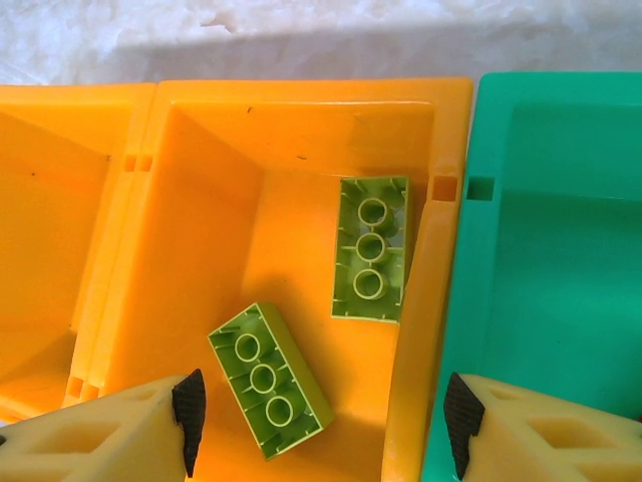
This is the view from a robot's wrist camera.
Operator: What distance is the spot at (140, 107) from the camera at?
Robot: 0.159 meters
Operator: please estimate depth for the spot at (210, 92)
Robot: 0.148 meters
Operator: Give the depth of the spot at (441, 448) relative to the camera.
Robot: 0.101 meters
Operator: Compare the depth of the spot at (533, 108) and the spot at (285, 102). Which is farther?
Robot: The spot at (285, 102)
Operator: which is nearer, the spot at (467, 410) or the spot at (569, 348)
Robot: The spot at (467, 410)
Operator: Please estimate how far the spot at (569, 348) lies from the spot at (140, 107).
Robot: 0.201 meters
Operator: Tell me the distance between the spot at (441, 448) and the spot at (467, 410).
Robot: 0.027 meters
